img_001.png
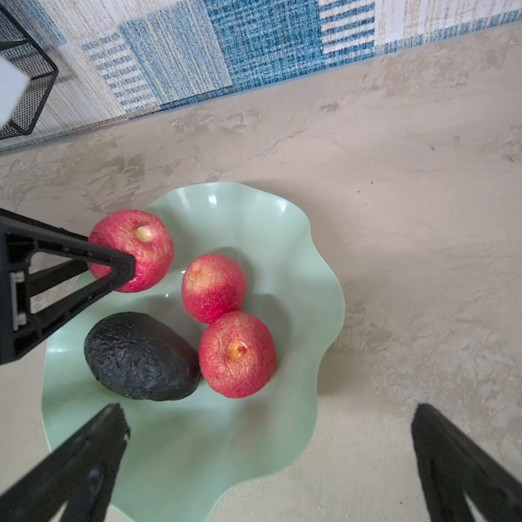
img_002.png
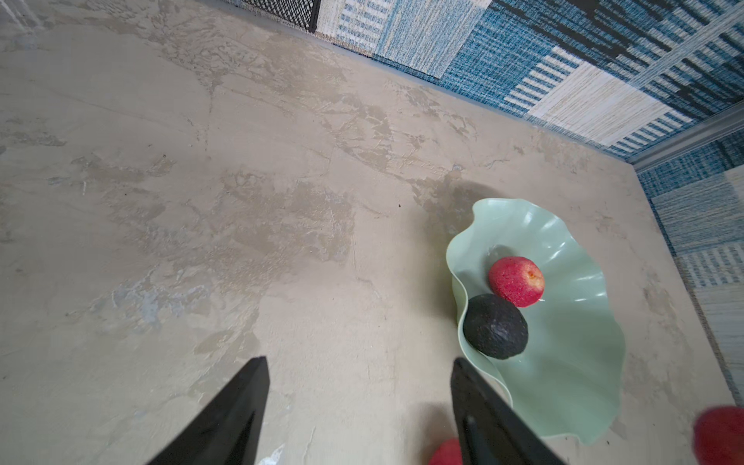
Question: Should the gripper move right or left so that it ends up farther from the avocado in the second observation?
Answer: Left

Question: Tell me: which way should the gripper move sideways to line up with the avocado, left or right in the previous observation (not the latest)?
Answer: Left

